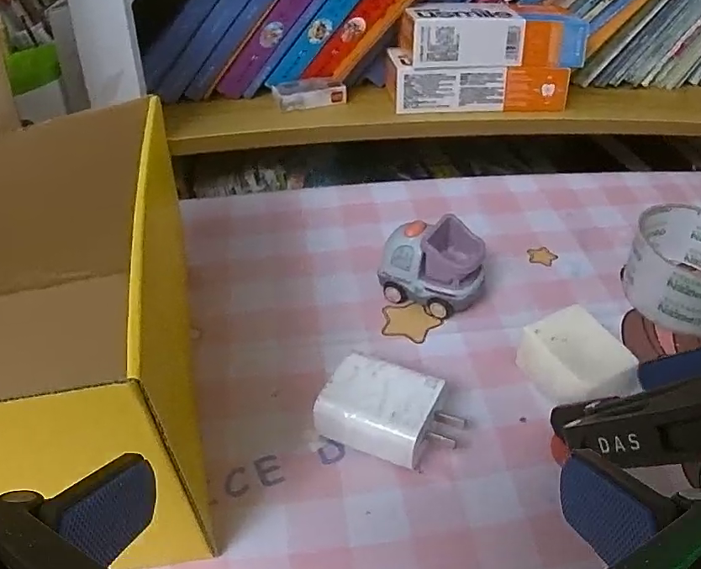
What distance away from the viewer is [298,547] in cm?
25.3

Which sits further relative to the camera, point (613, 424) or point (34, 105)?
point (34, 105)

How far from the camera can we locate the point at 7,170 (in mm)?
329

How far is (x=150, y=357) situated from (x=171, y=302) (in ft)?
0.272

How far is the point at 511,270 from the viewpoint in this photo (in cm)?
39.6

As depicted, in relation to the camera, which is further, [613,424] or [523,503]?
[523,503]

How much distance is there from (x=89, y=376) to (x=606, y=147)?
605 millimetres

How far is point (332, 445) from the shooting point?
29.5 cm

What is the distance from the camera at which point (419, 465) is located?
0.285m

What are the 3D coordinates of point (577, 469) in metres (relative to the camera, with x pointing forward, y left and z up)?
(0.122, -0.048, -0.039)

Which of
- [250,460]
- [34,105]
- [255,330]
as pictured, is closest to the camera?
[250,460]

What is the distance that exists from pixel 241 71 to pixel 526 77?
235mm

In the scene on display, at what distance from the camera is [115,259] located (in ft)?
1.271

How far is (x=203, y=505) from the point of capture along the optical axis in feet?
0.808

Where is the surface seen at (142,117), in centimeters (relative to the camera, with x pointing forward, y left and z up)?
(33.2, 11.7, 9.5)

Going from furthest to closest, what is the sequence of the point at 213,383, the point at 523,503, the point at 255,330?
1. the point at 255,330
2. the point at 213,383
3. the point at 523,503

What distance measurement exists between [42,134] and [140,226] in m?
0.149

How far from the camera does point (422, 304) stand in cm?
36.9

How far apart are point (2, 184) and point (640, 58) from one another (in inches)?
21.43

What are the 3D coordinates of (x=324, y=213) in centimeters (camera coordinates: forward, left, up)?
(44.8, 1.8, 5.1)

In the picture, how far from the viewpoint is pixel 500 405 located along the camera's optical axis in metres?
0.311

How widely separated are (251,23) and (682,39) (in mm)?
405
